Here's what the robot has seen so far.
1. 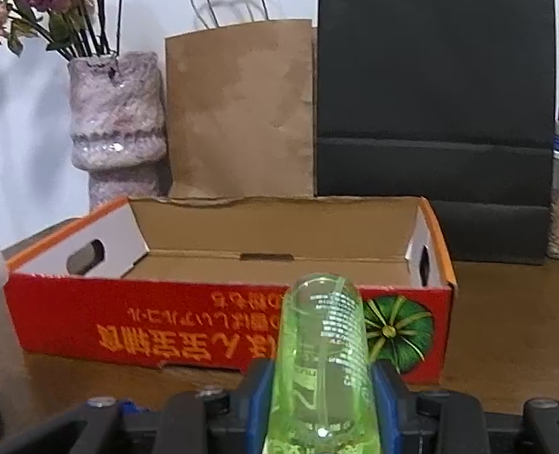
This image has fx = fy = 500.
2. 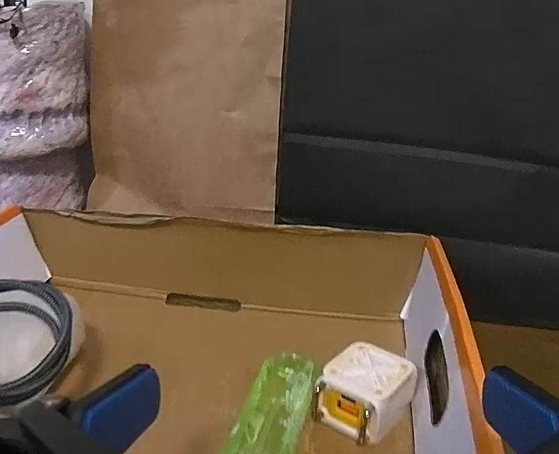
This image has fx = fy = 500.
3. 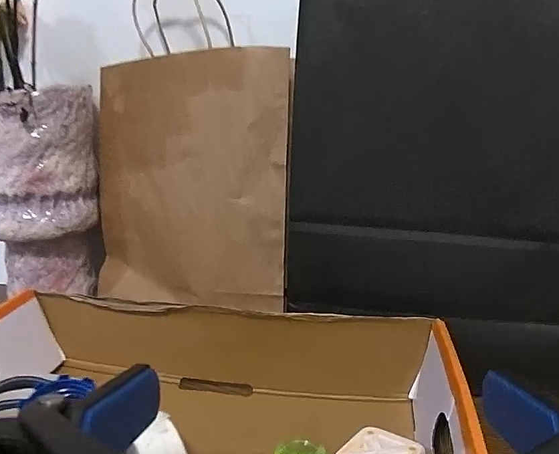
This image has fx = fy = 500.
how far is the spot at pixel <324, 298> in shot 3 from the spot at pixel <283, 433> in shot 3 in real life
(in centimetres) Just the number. 10.7
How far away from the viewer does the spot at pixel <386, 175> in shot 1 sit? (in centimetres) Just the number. 50.9
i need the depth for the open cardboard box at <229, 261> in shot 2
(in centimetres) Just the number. 35.6
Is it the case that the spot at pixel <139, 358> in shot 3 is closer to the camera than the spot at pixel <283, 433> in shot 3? nope
